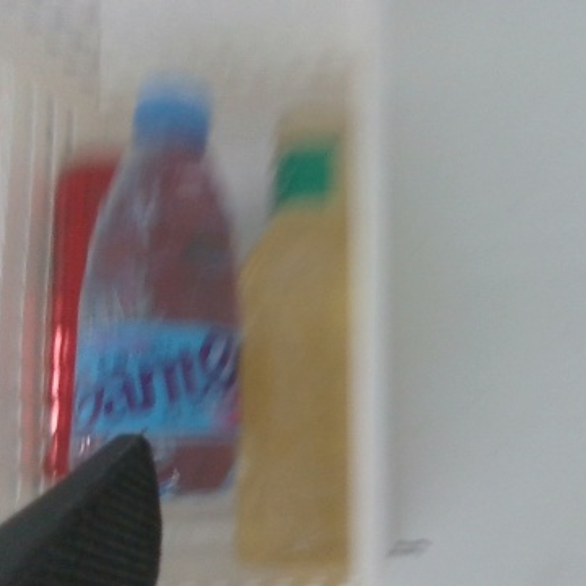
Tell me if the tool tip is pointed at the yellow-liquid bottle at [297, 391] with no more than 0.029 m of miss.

Nope

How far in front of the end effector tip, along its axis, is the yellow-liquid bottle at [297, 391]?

About 15 cm, forward only.

